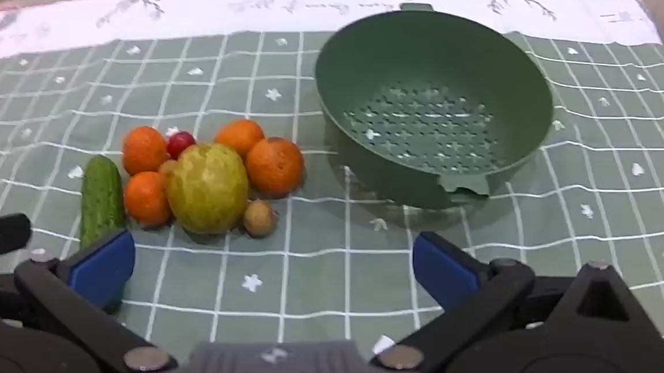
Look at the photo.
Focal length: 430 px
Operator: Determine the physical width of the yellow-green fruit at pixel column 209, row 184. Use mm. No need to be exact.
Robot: ~59 millimeters
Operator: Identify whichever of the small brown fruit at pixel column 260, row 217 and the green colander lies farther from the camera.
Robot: The green colander
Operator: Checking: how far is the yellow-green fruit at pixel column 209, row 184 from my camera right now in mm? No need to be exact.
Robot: ~299 millimeters
